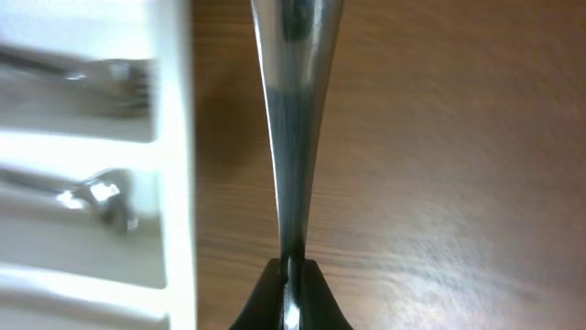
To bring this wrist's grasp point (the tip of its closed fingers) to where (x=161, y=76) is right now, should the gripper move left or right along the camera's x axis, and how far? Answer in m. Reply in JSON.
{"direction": "left", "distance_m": 0.071}

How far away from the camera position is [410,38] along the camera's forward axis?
0.181m

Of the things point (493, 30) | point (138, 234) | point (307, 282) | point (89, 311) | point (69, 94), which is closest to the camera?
point (307, 282)

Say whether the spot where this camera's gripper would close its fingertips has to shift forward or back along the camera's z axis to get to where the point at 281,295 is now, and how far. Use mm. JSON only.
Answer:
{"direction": "back", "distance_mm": 26}

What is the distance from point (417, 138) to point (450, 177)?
35 mm

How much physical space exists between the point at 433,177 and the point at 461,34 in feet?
0.297

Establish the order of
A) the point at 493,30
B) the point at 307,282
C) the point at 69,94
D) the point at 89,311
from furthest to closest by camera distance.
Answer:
the point at 89,311 → the point at 69,94 → the point at 493,30 → the point at 307,282

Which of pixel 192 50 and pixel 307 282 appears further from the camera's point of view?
pixel 192 50

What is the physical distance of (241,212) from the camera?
0.231 meters

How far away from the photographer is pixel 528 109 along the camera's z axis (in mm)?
182

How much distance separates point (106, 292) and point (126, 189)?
111 millimetres

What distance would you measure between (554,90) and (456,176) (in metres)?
0.074

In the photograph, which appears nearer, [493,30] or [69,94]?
[493,30]

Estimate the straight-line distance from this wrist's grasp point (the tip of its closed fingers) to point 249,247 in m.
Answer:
0.151

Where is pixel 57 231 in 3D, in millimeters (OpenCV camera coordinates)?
(-207, 60, 261)

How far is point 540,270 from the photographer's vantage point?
0.209 metres

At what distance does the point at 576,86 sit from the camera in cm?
17.5

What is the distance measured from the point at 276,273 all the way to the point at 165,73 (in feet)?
0.431

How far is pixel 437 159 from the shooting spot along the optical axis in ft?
0.652

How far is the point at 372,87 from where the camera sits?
19.2cm

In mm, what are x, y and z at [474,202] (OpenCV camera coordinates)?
(127, 26, 203)

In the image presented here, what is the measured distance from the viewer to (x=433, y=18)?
176mm

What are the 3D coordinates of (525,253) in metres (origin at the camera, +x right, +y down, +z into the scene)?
(0.166, 0.063, 0.207)

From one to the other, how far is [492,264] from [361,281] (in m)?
0.095

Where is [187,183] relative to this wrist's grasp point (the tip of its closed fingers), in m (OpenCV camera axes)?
(-0.062, -0.023, 0.085)

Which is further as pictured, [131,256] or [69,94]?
[131,256]

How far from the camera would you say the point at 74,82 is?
219 millimetres
